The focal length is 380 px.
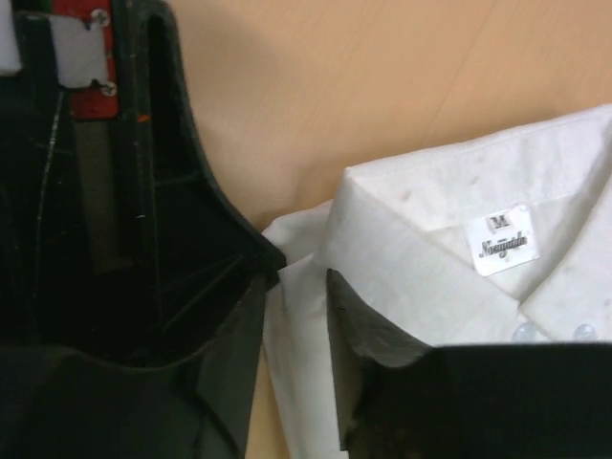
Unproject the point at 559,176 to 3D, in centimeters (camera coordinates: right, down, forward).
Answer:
(11.3, -2.5, 16.7)

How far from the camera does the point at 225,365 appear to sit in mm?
79

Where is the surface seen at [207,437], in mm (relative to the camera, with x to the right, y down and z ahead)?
(-18, 38, 69)

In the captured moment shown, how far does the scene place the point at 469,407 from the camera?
0.030m

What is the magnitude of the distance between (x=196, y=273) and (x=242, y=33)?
10.8cm

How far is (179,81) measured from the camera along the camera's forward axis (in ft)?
0.263

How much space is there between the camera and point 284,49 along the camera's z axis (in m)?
0.168

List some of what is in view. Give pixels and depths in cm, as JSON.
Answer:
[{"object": "collar label", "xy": [504, 244], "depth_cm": 16.2}]

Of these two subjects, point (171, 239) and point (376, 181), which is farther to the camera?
point (376, 181)

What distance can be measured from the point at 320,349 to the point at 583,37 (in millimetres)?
215

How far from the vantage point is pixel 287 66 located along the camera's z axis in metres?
0.169

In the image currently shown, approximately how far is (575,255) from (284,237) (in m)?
0.130

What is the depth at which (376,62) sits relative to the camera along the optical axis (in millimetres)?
178

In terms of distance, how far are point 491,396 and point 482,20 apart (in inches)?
8.25

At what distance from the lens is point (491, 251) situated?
0.161 metres

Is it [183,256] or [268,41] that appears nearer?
[183,256]

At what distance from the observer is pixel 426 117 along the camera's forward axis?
0.611 ft
